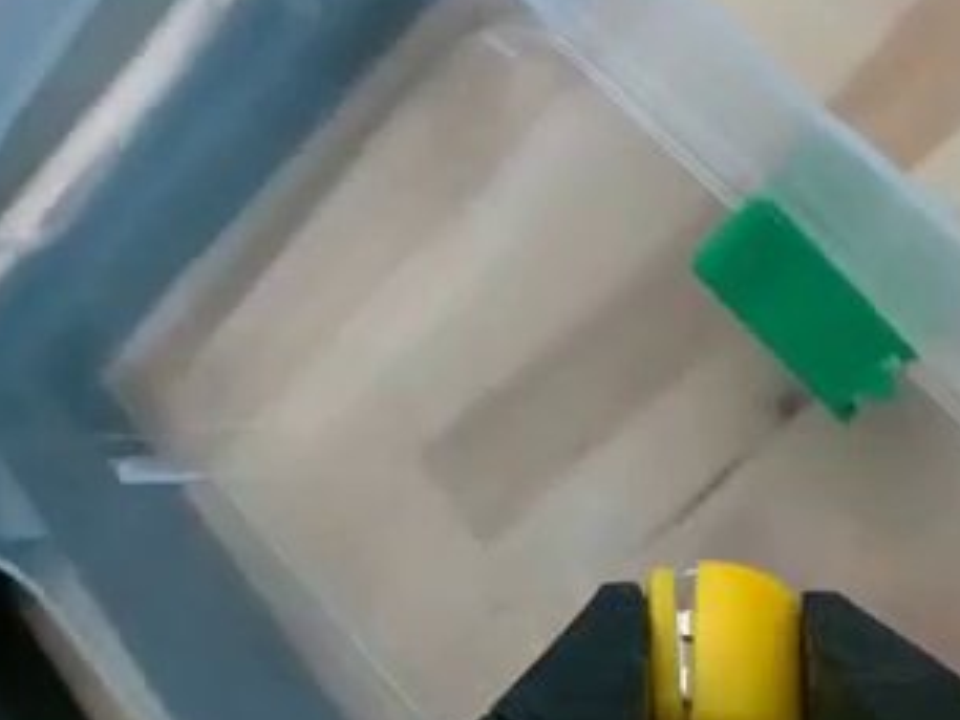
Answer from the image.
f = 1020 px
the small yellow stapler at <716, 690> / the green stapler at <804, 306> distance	89 millimetres
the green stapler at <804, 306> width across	17 millimetres
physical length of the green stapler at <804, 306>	38 millimetres
